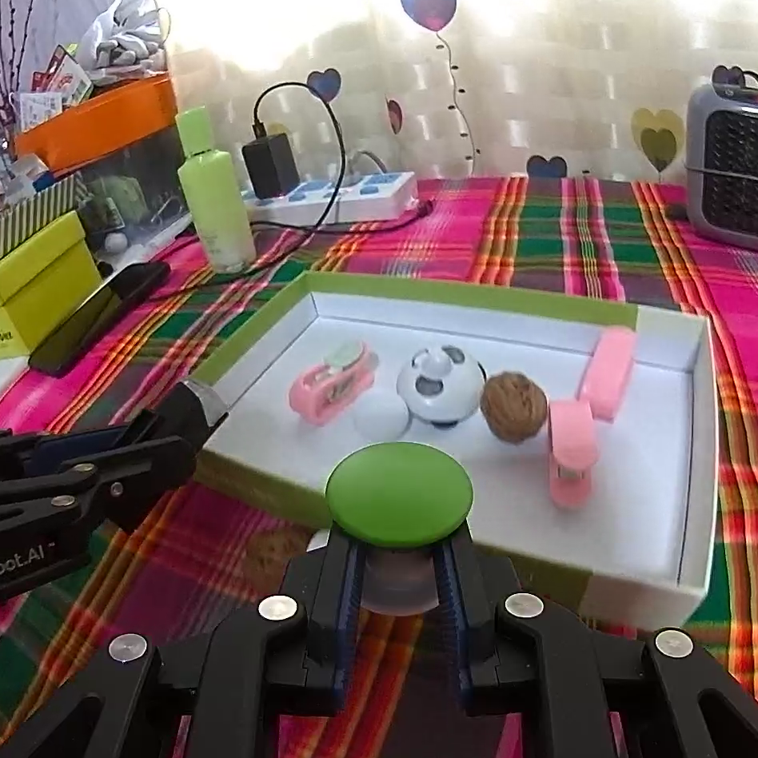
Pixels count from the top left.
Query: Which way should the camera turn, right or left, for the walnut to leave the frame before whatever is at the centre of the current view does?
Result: Left
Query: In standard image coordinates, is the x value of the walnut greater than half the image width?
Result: Yes
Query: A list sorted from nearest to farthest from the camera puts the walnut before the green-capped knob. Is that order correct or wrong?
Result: Wrong
